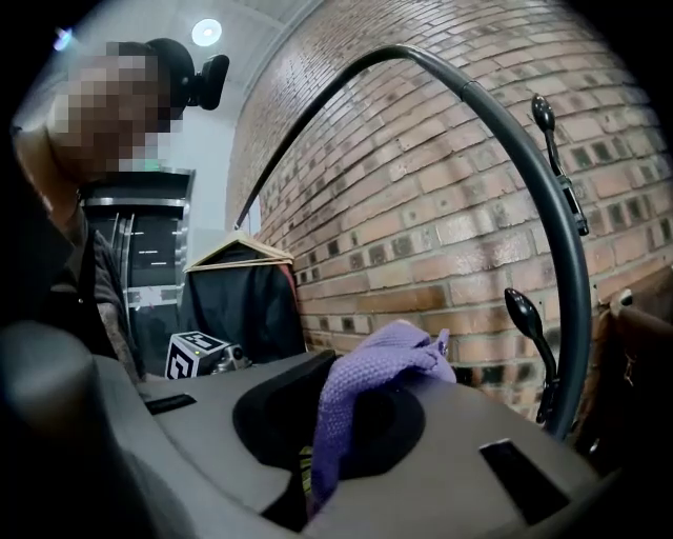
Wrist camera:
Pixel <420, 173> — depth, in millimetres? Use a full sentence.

The camera sees pixel <420, 173> at a depth of 314 millimetres.

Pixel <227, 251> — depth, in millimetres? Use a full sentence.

The camera sees pixel <227, 251> at a depth of 611 millimetres.

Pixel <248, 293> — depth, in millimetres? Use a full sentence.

The camera sees pixel <248, 293> at a depth of 587 millimetres.

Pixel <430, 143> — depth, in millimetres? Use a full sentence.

The camera sees pixel <430, 143> at a depth of 285 millimetres.

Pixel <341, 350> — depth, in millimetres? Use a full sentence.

The camera sees pixel <341, 350> at a depth of 510 millimetres.

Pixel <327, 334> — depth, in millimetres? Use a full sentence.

The camera sees pixel <327, 334> at a depth of 557 millimetres.

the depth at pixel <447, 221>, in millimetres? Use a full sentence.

The estimated depth of pixel <447, 221> from the camera is 285 millimetres.

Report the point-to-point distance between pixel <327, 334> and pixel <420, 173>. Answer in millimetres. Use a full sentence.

A straight line from pixel <327, 334> to pixel <420, 173> would be 570 millimetres long.

